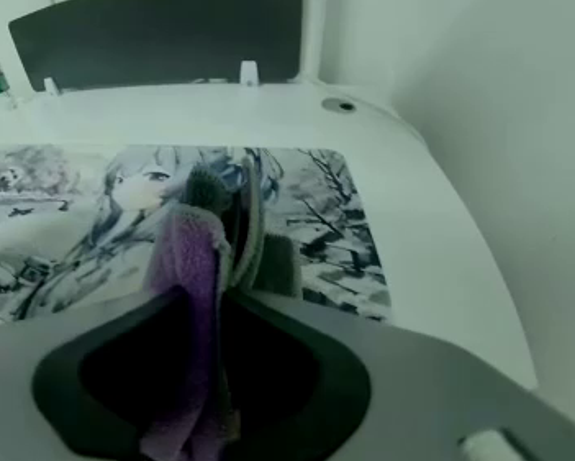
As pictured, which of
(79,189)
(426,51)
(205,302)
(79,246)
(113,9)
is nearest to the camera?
(205,302)

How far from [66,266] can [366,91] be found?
63.7 centimetres

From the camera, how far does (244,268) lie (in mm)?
114

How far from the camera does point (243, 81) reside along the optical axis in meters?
0.483

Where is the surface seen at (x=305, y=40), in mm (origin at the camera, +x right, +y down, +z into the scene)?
(63, -394, 440)

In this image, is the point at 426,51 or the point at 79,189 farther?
the point at 426,51

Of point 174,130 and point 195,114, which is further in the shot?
point 195,114

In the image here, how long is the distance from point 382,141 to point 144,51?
538 millimetres

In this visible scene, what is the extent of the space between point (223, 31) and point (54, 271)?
1.714 ft

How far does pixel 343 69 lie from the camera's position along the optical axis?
0.565m

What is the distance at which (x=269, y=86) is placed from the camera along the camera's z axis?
50.4cm

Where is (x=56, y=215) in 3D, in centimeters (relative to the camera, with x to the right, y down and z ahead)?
(-27.8, -0.2, 22.1)

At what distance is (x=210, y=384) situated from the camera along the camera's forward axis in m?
0.104

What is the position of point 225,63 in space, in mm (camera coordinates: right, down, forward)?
(-120, -366, 451)

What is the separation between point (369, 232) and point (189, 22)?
514 millimetres

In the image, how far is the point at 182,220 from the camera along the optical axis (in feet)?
0.345

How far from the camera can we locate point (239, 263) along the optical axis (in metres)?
0.113

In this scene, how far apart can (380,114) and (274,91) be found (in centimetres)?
22.6

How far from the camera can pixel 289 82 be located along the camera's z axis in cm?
51.9

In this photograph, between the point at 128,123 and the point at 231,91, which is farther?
the point at 231,91

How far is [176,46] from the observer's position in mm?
404

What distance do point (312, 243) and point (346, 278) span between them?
4.6cm

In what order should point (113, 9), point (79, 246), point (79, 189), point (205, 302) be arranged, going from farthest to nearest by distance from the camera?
point (113, 9), point (79, 189), point (79, 246), point (205, 302)
